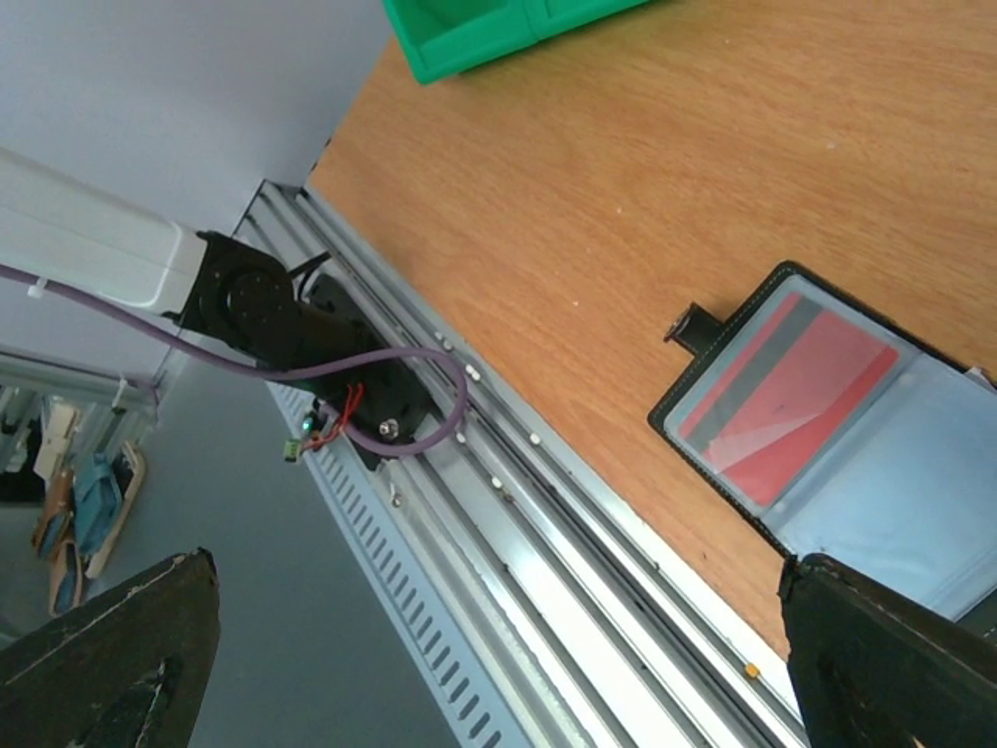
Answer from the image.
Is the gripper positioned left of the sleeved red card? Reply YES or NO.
YES.
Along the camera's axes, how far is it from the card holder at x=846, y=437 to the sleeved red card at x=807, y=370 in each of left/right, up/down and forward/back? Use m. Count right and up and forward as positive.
(-0.008, +0.027, +0.016)
